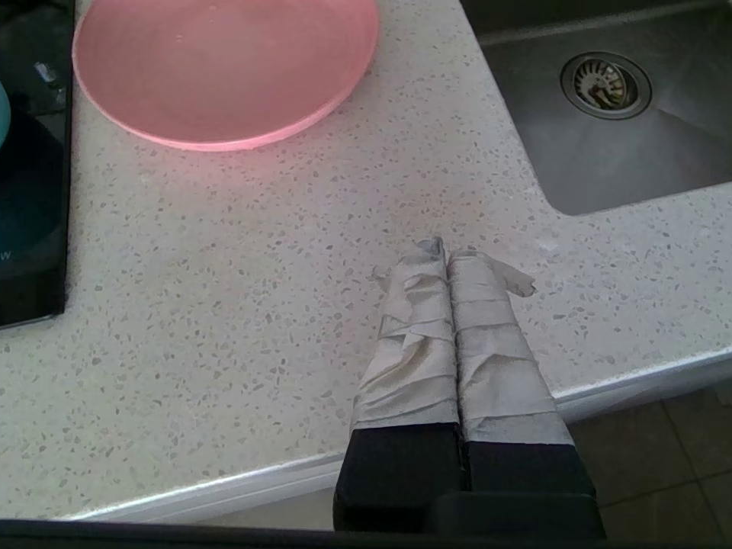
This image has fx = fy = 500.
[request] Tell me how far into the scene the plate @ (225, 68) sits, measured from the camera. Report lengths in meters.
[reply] ~0.353 m
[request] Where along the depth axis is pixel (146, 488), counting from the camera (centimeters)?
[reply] ~24.1 cm
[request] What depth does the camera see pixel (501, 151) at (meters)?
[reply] ~0.325 m
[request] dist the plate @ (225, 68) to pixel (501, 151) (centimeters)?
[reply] ~19.9 cm
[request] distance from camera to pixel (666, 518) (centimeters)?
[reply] ~94.5 cm
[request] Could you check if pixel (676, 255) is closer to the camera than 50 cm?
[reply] yes
